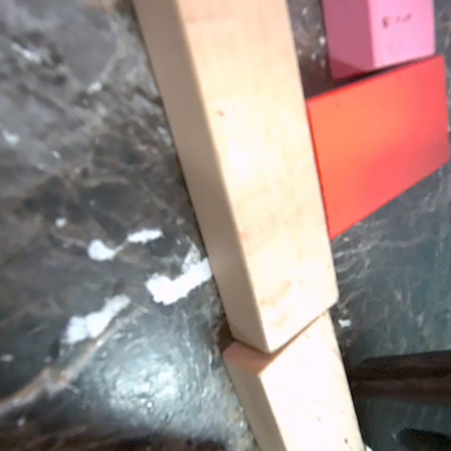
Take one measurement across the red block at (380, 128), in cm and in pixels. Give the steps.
Physical size: about 3.0 cm
Edges: (364, 79), (401, 193)
Apparent size = sqrt((401 - 364)^2 + (193 - 79)^2) = 120 px
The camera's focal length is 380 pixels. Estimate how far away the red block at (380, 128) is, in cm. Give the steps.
Depth = focal length * physical size / apparent size = 380 * 3.0 / 120 = 9.5 cm
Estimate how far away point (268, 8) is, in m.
0.070
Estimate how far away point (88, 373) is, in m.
0.072
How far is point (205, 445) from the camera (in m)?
0.092
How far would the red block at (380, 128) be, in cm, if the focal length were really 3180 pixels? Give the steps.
Depth = focal length * physical size / apparent size = 3180 * 3.0 / 120 = 79.5 cm
